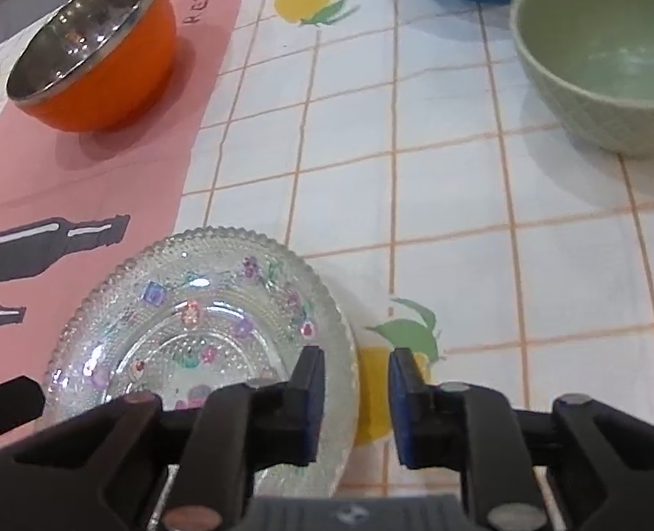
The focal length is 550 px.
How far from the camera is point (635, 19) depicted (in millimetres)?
196

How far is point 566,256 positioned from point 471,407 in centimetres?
12.4

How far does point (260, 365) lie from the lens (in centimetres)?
19.1

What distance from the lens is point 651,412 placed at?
0.503 feet

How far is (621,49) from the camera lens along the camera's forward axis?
0.674ft

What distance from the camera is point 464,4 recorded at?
0.911 ft

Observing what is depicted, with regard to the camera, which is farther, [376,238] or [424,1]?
[424,1]

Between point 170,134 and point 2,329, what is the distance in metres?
0.163

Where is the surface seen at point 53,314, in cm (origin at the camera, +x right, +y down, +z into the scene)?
(-15.6, 3.0, 29.0)

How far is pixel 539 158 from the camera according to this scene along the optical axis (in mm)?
214

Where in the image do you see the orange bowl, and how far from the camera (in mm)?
(95, 52), 276 mm

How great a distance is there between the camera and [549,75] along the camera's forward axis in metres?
0.165

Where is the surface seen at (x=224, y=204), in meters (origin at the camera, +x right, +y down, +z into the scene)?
(-0.051, -0.030, 0.274)

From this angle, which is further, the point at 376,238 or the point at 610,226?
the point at 376,238

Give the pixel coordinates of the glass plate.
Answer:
(199, 345)

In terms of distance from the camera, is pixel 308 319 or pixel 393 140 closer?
pixel 308 319

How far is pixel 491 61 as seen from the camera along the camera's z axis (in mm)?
250

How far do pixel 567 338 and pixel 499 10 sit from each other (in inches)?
7.26

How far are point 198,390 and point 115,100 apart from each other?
0.644 ft
